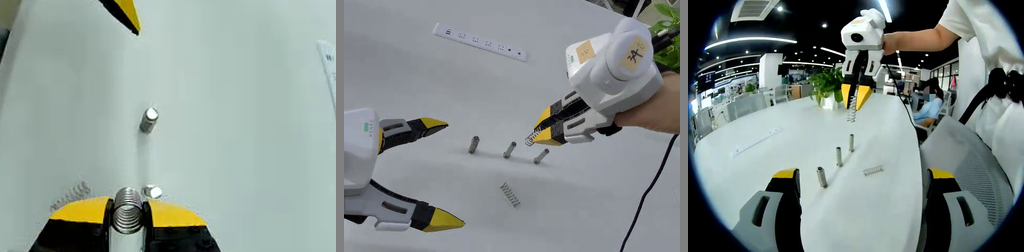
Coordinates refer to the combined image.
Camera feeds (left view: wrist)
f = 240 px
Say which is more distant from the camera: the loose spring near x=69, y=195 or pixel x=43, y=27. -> pixel x=43, y=27
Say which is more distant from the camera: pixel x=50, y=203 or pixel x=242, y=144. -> pixel x=242, y=144
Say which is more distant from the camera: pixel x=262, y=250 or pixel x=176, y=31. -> pixel x=176, y=31
